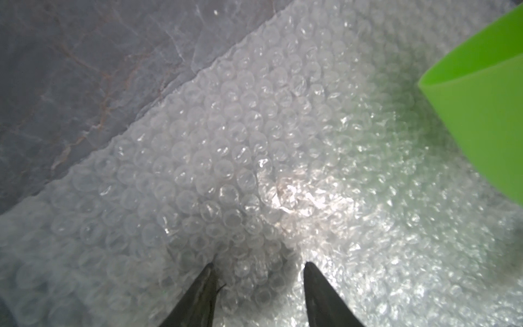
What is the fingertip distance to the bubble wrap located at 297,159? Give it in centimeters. 5.8 centimeters
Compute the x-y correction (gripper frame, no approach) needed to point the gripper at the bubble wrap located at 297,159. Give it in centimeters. 2.1 centimeters right, 4.4 centimeters up
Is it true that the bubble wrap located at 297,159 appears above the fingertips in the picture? yes
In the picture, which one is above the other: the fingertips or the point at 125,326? the fingertips
